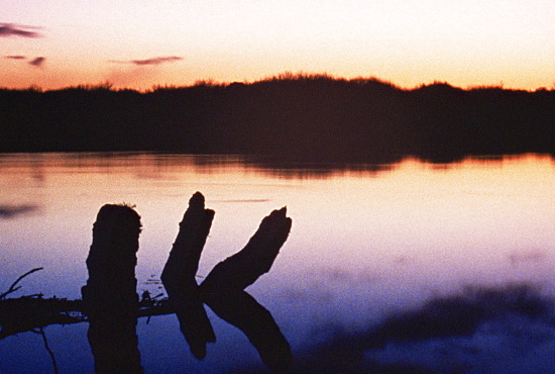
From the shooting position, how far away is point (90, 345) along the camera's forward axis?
33.9 feet

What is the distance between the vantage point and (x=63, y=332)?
36.0 feet

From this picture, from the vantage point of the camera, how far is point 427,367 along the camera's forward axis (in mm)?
9615

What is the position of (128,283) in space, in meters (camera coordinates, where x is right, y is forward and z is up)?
(-2.20, 11.39, -1.42)

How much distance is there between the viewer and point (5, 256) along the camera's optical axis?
18.8 metres

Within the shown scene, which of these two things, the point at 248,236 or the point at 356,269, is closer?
the point at 356,269

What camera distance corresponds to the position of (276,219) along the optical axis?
40.0 ft

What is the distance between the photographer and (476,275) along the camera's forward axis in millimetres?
16660

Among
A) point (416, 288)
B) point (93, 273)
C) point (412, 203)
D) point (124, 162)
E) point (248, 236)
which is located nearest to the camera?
point (93, 273)

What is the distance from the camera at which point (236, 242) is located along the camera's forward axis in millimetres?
20276

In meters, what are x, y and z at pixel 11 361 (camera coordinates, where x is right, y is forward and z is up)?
(-3.31, 9.68, -2.16)

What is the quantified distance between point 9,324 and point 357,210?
713 inches

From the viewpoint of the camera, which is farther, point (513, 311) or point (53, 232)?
point (53, 232)

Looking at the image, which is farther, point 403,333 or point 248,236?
point 248,236

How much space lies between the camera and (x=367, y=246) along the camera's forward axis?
810 inches

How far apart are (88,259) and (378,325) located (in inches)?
179

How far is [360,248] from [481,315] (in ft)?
24.6

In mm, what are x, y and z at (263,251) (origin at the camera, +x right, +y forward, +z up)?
(-219, 12531, -1053)

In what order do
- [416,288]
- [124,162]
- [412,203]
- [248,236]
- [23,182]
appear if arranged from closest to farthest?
[416,288], [248,236], [412,203], [23,182], [124,162]

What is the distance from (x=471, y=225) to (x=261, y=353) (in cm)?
1607

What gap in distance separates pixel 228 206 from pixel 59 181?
17606 mm

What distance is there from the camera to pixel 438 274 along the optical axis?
1670cm

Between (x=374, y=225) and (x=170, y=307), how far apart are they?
13.0 meters
